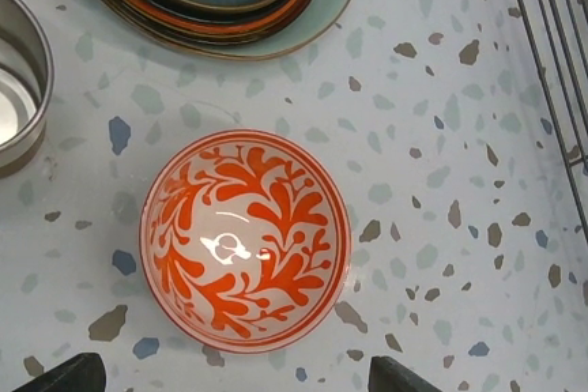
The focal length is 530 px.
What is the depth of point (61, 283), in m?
0.294
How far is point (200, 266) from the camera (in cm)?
30.6
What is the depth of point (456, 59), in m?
0.393
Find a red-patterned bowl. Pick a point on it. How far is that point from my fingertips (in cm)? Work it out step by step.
Where the fingertips would meet: at (235, 364), depth ~ 14.8 cm
Red-patterned bowl: at (245, 223), depth ~ 31.7 cm
Forward = object depth - fingertip depth = 31.7 - 14.8 = 16.9 cm
Right of the fingertips ~ -0.3 cm
Down from the fingertips ~ -5.6 cm
Distance = sqrt(forward**2 + right**2 + down**2) = sqrt(16.9**2 + (-0.3)**2 + (-5.6)**2) = 17.8 cm
